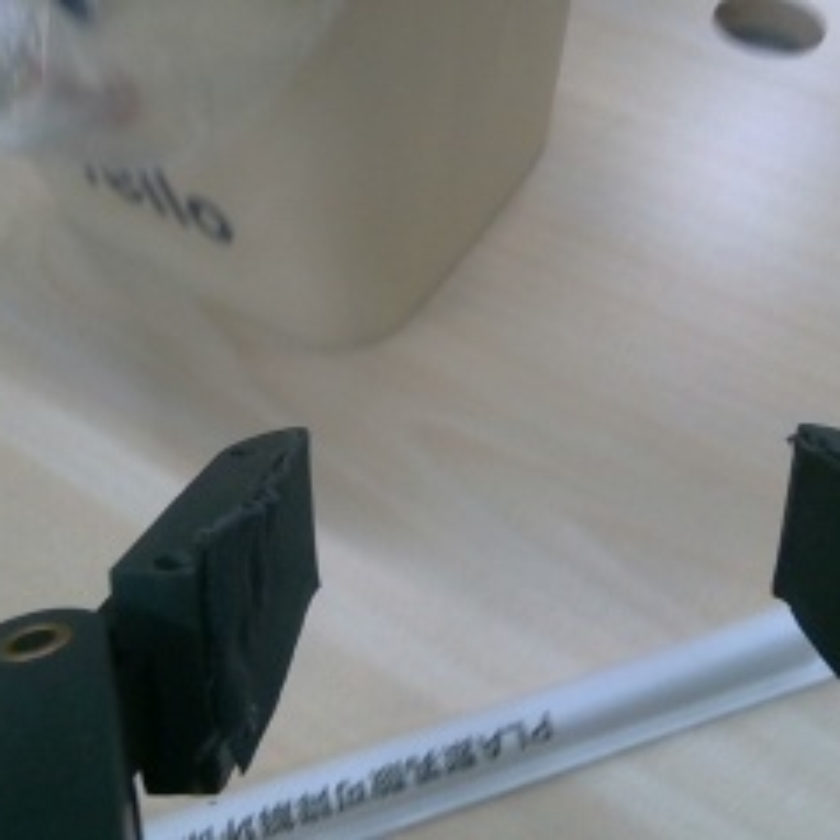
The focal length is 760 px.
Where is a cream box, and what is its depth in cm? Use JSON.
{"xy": [337, 159], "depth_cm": 17.7}
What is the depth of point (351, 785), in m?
0.169
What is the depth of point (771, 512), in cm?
21.5
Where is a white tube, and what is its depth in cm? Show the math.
Location: (509, 743)
Opposite edges: (474, 715), (500, 791)
Size in pixels = sqrt((500 - 474)^2 + (791 - 715)^2) = 80 px
Physical size: about 1.8 cm
Distance = focal length * physical size / size in pixels = 760 * 1.8 / 80 = 17.1 cm
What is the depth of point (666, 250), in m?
0.265
